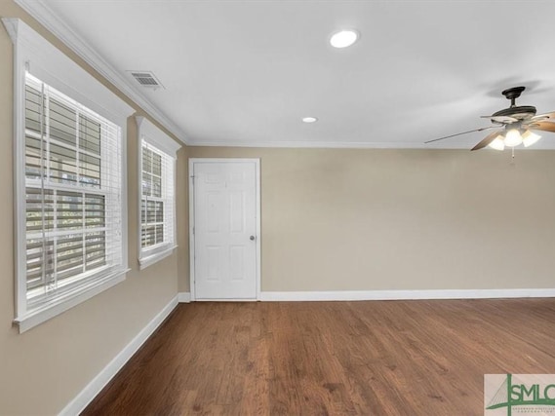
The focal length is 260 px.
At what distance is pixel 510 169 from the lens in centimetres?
406

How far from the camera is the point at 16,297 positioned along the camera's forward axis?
120 centimetres

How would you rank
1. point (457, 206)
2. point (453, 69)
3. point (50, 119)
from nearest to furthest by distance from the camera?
point (50, 119) → point (453, 69) → point (457, 206)

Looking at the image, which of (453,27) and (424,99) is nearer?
(453,27)

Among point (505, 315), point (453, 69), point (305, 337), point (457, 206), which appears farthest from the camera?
point (457, 206)

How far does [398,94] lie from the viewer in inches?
91.3

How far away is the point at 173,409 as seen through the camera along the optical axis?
173 centimetres

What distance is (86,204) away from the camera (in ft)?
5.73

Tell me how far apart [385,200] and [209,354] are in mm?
3144

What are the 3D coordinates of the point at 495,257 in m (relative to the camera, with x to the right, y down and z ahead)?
(3.34, 0.77, 4.03)

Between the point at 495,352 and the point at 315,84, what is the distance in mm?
3003

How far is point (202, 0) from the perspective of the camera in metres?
1.24

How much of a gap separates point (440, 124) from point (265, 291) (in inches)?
125

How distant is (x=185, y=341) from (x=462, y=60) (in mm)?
3364

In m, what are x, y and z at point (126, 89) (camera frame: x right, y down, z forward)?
(-1.26, -0.99, 2.12)

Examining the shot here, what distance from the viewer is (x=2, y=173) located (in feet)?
3.73

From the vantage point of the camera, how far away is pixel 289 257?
3.88 meters

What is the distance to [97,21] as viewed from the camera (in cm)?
139

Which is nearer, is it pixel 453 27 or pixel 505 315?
pixel 453 27

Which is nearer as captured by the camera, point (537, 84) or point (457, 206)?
point (537, 84)

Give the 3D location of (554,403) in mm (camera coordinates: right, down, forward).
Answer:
(1956, 1388, 1861)

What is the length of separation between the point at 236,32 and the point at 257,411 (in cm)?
239

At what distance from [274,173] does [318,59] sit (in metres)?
2.19
